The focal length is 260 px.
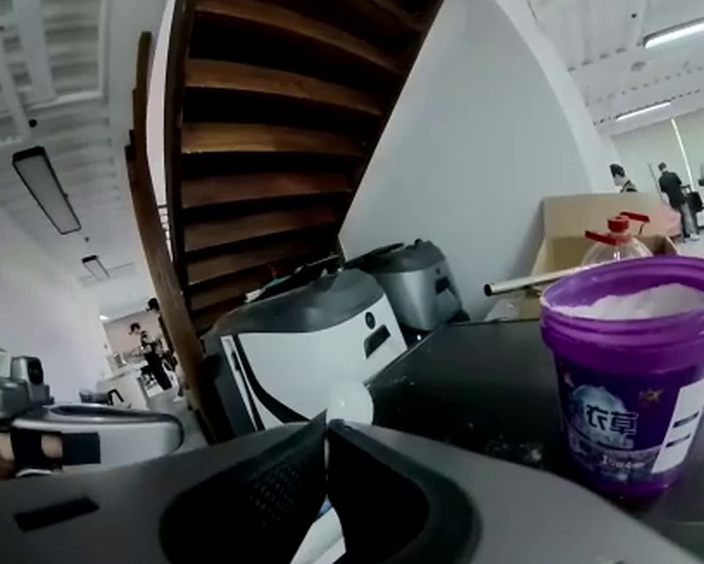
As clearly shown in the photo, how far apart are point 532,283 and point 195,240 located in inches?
60.74

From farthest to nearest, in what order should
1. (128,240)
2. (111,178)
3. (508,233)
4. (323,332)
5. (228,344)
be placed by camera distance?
(128,240) > (111,178) > (508,233) > (228,344) > (323,332)

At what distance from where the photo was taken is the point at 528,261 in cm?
128.5

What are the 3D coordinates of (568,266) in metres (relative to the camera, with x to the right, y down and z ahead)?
(0.935, -0.075, 0.961)

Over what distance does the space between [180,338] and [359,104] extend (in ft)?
5.76

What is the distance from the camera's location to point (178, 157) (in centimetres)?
89.3

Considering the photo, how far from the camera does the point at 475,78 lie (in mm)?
1158

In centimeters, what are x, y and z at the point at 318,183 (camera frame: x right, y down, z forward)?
(-21.3, -64.6, 164.0)

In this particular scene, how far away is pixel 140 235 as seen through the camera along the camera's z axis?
1.30 meters

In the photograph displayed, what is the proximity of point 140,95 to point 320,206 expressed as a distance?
1.33 meters

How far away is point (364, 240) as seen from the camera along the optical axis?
76.99 inches

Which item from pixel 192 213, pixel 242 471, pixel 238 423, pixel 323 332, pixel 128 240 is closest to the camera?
pixel 242 471

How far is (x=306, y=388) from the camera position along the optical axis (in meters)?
0.63

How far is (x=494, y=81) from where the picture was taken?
43.75 inches

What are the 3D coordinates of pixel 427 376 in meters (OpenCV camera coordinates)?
(0.143, 0.177, 0.465)

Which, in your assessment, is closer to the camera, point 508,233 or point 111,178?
point 508,233

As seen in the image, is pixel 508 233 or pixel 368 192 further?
pixel 368 192

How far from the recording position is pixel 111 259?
3110 mm

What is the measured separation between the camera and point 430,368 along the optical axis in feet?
1.62

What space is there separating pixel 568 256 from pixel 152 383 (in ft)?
16.76

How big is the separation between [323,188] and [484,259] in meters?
1.09

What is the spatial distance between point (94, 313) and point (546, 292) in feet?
16.03

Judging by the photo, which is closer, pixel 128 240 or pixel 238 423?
pixel 238 423
